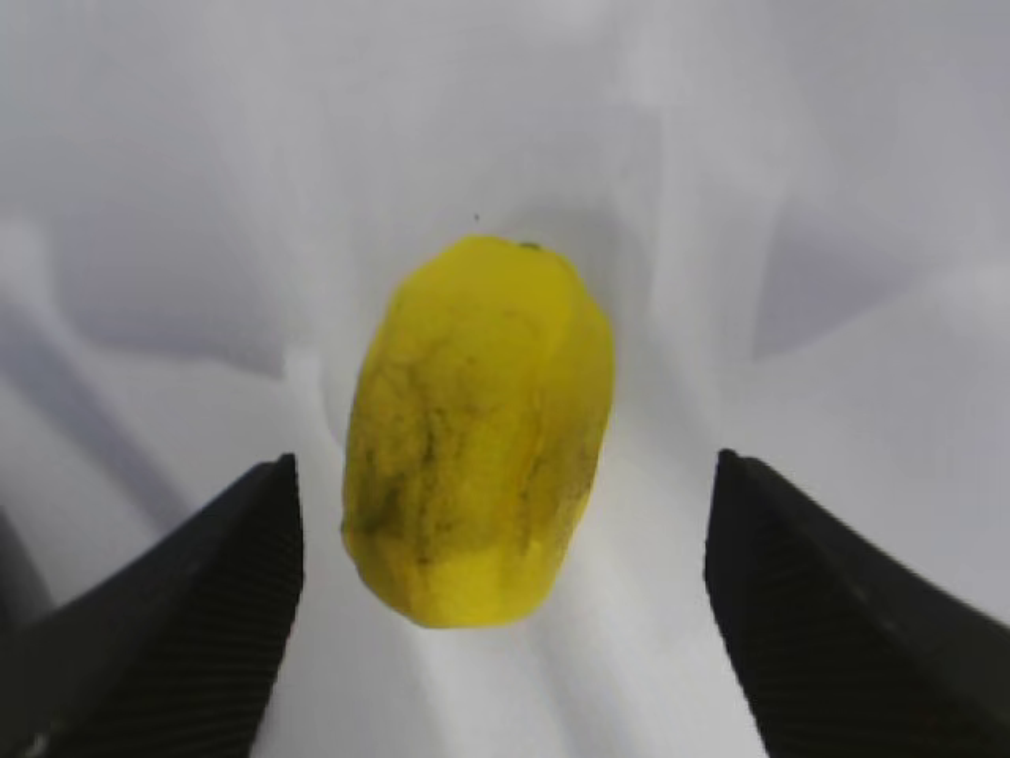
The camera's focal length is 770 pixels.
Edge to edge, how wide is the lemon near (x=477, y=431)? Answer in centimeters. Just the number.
4.2
